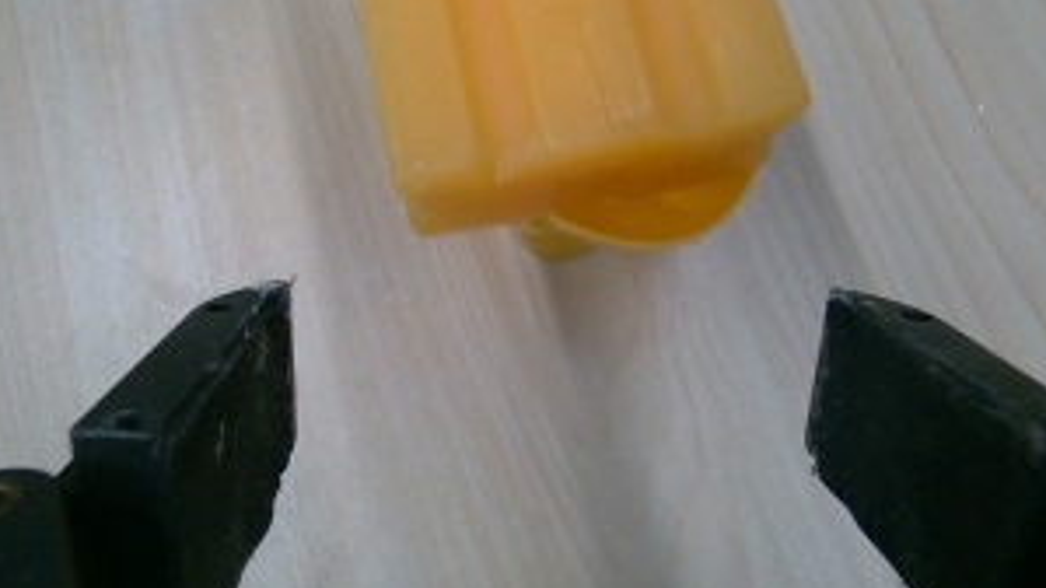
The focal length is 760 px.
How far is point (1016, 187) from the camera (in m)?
0.21
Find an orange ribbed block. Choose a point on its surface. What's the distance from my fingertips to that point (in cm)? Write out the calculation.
Where the fingertips would meet: at (537, 331), depth ≈ 11.2 cm
Orange ribbed block: at (585, 64), depth ≈ 12.7 cm
Forward = object depth − fingertip depth = 12.7 − 11.2 = 1.5 cm
Right of the fingertips ≈ 0.9 cm
Down from the fingertips ≈ -4.4 cm
Straight-line distance = √(forward² + right² + down²) = √(1.5² + 0.9² + (-4.4)²) = 4.7 cm
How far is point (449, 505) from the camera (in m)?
0.19
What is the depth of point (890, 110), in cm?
21.4
